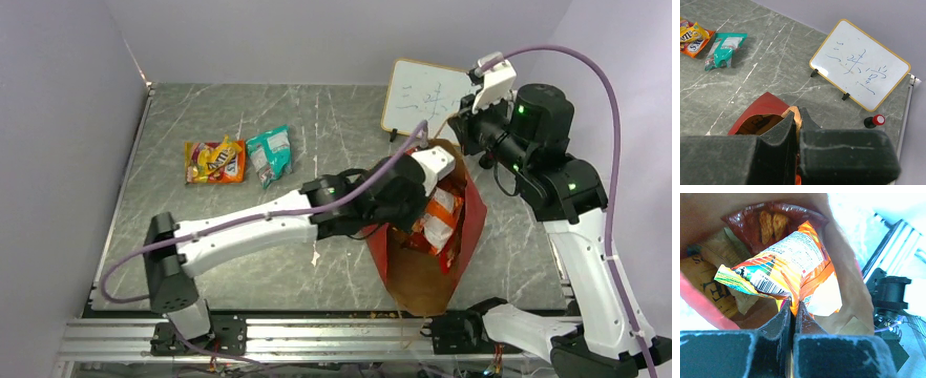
Operator: What is the distance between point [863, 9] and point [856, 106], measured point to point (mm)? Reply in plain English.
Robot: Point [856, 106] lies at a distance from point [863, 9] of about 345 mm.
Operator: Is point [863, 9] nearer than 200 mm to the camera or not? (Y/N)
Robot: N
Operator: So is point [700, 159] further from the camera than 75 mm, would you say? (Y/N)
Robot: N
Operator: Where along the depth axis is point [856, 106], counting from the camera (mm)? Reply in plain English.
Robot: The z-distance from the camera to point [856, 106] is 571 mm.
Operator: Has point [902, 59] got more than 900 mm of space between it and the camera? (Y/N)
Robot: N
